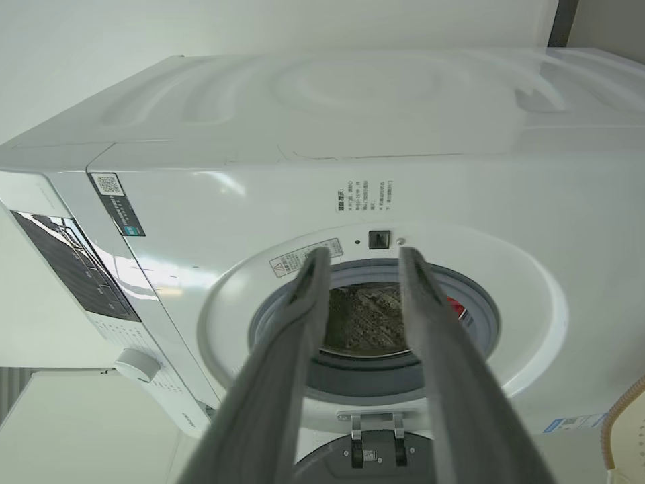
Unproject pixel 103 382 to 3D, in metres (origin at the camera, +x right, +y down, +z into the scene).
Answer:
(-0.863, 0.555, 1.398)

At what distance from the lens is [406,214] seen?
0.962 feet

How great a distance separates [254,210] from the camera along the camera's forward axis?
0.30m

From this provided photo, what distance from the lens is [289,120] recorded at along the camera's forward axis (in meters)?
0.34

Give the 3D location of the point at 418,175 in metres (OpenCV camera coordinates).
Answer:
(0.080, -0.056, 0.270)

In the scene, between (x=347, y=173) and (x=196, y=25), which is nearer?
(x=347, y=173)

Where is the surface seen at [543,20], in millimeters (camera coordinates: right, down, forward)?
(488, -494, 668)

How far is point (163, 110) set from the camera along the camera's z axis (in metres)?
0.39

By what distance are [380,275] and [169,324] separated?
259 millimetres

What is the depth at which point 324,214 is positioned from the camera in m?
0.30

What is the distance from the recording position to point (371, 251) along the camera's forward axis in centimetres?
35.3

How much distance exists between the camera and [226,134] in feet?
1.06

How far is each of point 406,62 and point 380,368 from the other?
54.7 cm

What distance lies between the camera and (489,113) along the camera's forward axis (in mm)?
331

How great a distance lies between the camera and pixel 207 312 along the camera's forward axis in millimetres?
414

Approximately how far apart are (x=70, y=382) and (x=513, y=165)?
177.2 centimetres

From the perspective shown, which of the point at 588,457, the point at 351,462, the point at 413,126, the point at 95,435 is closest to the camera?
the point at 413,126

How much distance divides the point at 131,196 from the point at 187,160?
6.3cm

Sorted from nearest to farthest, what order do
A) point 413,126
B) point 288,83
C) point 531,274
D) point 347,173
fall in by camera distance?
1. point 347,173
2. point 413,126
3. point 531,274
4. point 288,83

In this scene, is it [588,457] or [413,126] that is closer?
[413,126]

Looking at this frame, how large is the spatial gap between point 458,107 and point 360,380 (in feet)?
1.54

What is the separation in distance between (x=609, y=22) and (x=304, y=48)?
622 mm
